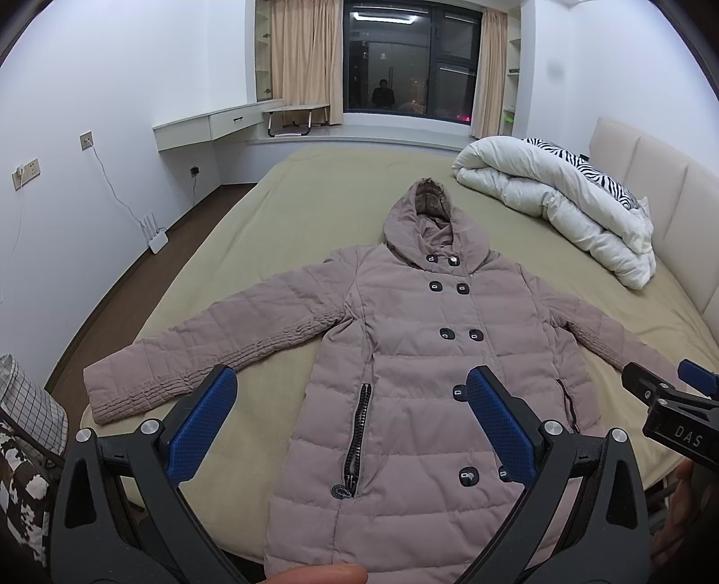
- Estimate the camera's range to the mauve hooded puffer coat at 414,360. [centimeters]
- 38.3 centimeters
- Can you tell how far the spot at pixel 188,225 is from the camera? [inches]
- 72.9 inches
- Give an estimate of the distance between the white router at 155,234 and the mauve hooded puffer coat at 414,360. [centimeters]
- 194.3 centimeters
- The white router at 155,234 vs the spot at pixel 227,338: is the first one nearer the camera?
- Nope
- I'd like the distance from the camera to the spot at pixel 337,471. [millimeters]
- 265 millimeters
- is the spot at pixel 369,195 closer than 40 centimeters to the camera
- Nope
